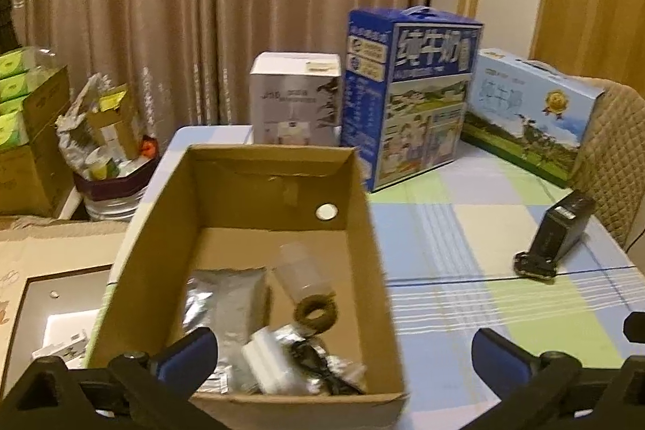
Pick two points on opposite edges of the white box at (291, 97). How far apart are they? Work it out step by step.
Physical size ≈ 13.6 cm
Edge pixels: (250, 96), (339, 100)
Apparent size = √((339 - 250)² + (100 - 96)²) = 89 px
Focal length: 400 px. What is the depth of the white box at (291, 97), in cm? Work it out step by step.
Distance from the camera = focal length · physical size / apparent size = 400 · 13.6 / 89 = 61.1 cm
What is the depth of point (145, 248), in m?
0.333
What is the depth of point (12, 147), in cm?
79.1
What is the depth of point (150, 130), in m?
1.616
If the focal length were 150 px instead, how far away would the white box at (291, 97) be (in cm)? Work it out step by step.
Distance from the camera = focal length · physical size / apparent size = 150 · 13.6 / 89 = 22.9 cm
